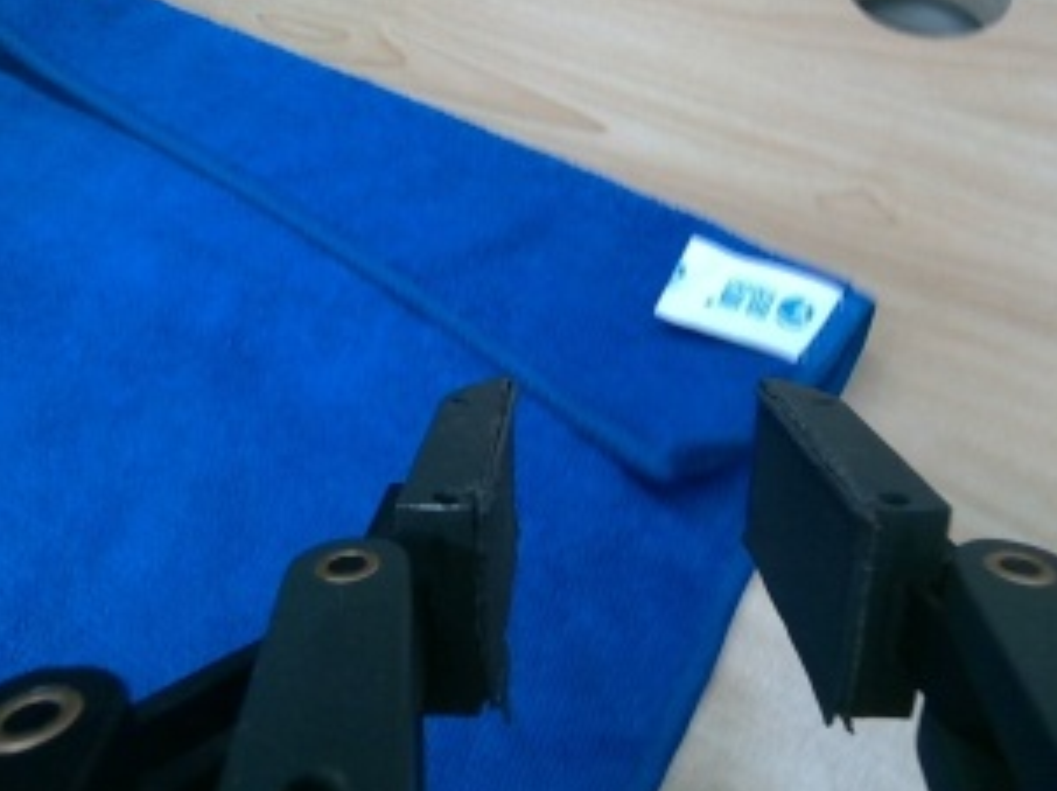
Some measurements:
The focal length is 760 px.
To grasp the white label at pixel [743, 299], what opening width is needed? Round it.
2 centimeters.

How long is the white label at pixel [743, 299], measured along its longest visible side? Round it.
3 centimeters.

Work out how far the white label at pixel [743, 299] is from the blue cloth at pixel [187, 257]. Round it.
15 centimeters.

